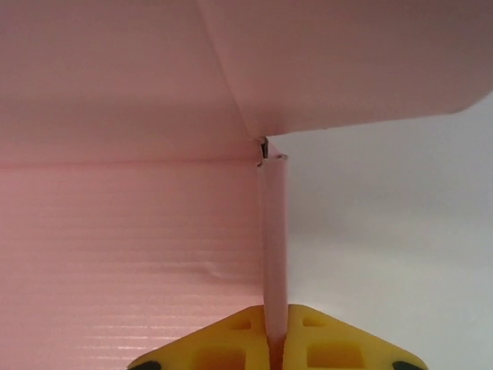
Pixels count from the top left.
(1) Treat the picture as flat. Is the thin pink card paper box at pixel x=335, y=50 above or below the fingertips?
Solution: above
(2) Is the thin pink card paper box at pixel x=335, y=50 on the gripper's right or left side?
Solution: right
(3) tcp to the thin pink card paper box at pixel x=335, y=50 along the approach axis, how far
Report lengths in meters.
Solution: 0.050 meters
